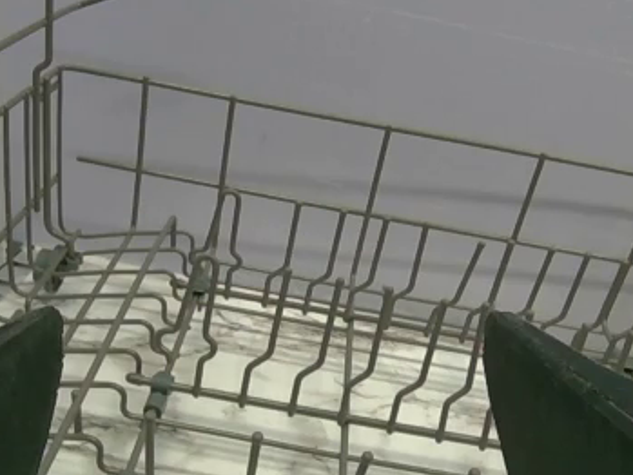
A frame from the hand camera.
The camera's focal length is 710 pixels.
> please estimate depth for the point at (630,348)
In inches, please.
21.1 inches
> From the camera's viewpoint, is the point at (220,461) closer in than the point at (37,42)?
yes
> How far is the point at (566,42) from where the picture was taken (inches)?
18.7 inches
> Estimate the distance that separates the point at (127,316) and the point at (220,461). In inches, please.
5.4 inches
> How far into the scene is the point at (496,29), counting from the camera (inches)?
18.9 inches
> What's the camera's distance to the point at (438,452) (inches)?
16.8 inches
